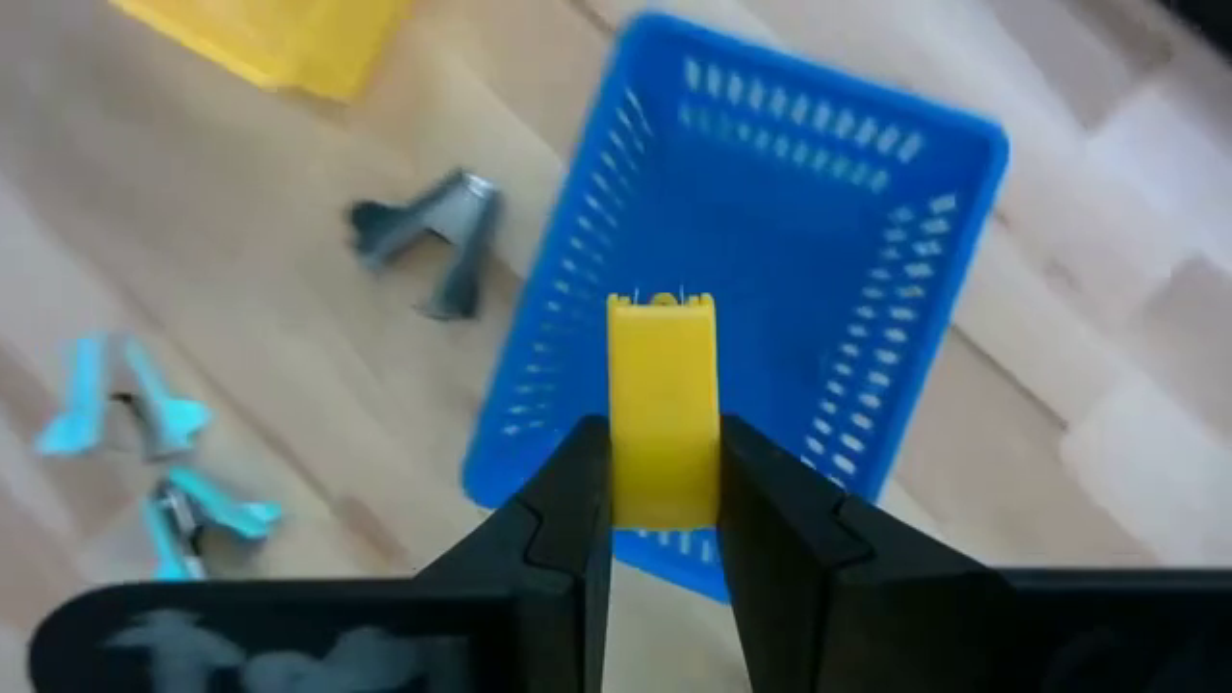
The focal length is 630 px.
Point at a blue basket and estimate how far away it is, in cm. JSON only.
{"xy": [759, 307], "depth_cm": 22.9}
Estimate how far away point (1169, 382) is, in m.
0.219
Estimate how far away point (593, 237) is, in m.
0.206
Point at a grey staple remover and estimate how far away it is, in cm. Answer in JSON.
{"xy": [426, 224], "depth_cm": 22.5}
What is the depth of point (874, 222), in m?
0.224
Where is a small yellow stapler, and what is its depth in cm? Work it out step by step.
Position in the image: (663, 403)
Opposite edges: (611, 413), (718, 410)
Apparent size = √((718 - 611)² + (413 - 410)²) = 107 px
True size ≈ 1.6 cm
Distance = focal length × true size / apparent size = 630 × 1.6 / 107 = 9.4 cm
